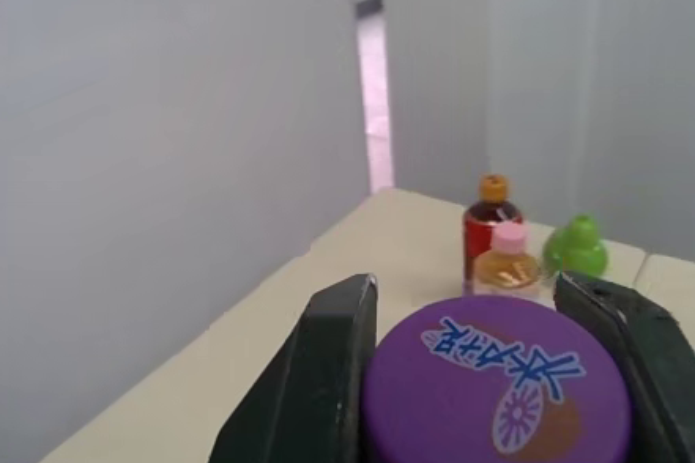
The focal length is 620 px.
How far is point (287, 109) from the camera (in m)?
0.830
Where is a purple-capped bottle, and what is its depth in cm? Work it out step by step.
Location: (497, 413)
Endpoints: (369, 442), (628, 442)
Span in the image = 628 - 369 = 259 px
Actual span ≈ 2.7 cm
Depth = focal length × actual span / span in the image = 620 × 2.7 / 259 = 6.5 cm
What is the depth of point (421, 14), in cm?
94.1
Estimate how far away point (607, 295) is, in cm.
8.3
